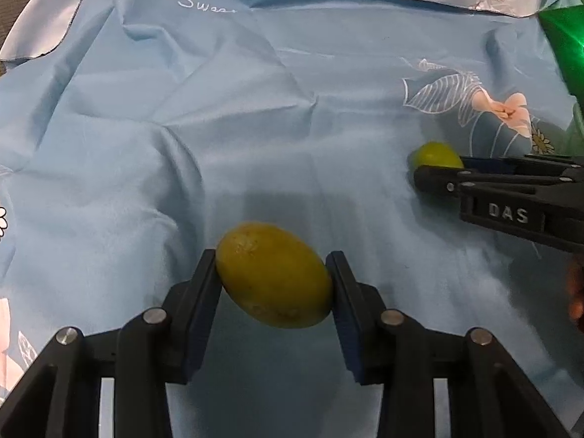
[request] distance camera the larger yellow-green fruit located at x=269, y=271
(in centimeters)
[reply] 9.6 centimeters
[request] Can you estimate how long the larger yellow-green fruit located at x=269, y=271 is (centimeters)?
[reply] 4.6 centimeters
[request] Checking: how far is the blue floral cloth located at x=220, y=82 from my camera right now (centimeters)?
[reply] 22.9 centimeters
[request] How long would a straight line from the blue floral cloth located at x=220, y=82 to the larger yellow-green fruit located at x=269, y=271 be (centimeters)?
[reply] 17.6 centimeters
